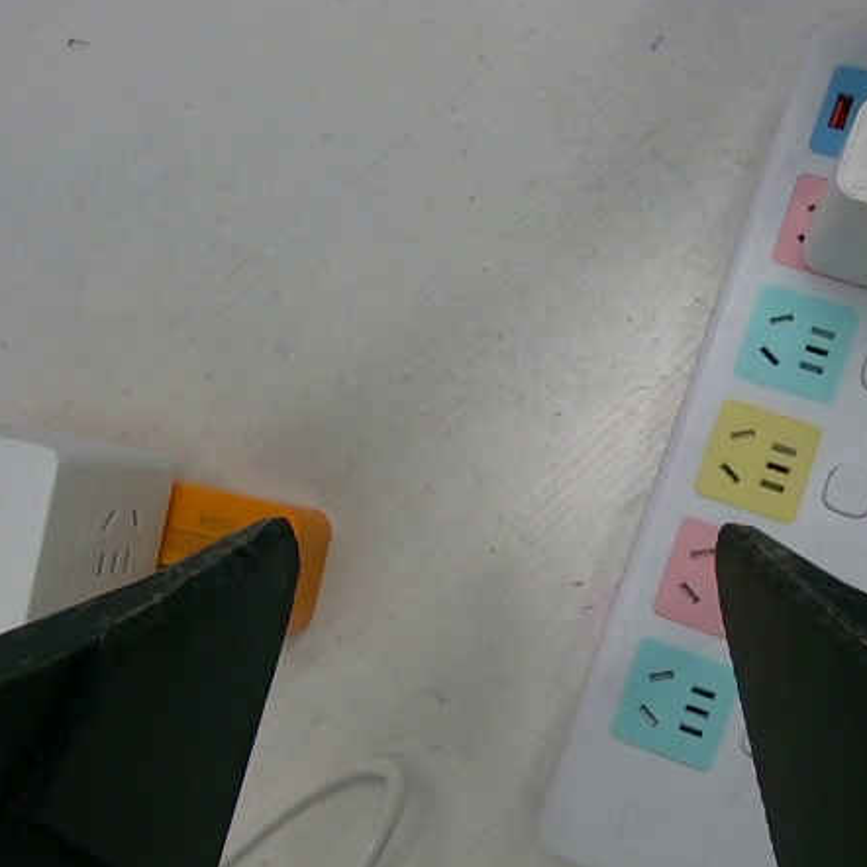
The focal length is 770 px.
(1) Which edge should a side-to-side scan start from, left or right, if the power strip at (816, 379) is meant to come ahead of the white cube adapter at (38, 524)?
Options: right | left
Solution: right
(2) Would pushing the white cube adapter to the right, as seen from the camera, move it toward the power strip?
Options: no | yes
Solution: yes
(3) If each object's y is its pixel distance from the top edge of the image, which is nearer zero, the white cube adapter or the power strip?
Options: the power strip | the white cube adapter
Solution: the power strip
